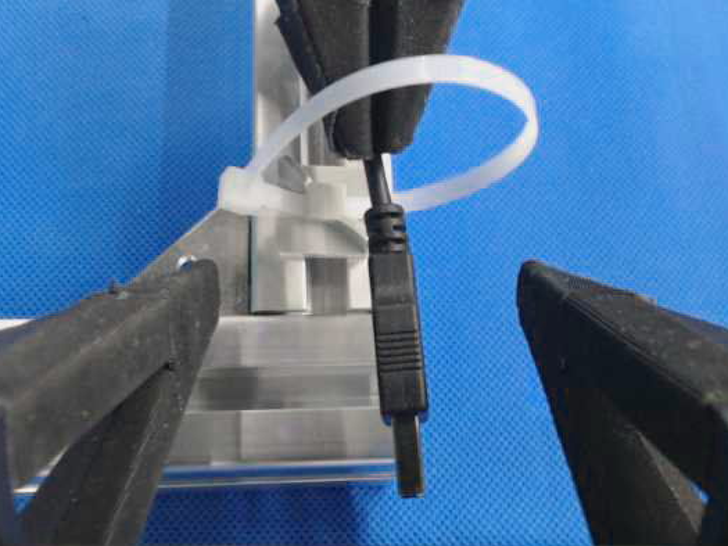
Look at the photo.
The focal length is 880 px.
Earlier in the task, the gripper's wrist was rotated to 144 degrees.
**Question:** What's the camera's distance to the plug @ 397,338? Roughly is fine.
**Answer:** 0.14 m

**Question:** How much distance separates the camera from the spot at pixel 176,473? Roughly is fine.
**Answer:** 0.16 m

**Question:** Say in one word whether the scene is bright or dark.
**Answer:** Bright

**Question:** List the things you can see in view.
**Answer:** A USB connector on a cable, a cable tie, metal bars, black gripper fingers and a blue textured surface are in view.

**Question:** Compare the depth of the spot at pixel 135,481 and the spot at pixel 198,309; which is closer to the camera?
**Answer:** The spot at pixel 135,481

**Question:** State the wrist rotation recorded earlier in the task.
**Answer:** The wrist was rotated to 144 degrees.

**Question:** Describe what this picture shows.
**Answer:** A black USB plug hangs down in front of a silver metal frame with a white cable tie, with black gripper fingers at the edges and a blue surface behind.

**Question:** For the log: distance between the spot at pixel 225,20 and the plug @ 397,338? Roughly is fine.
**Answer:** 0.12 m

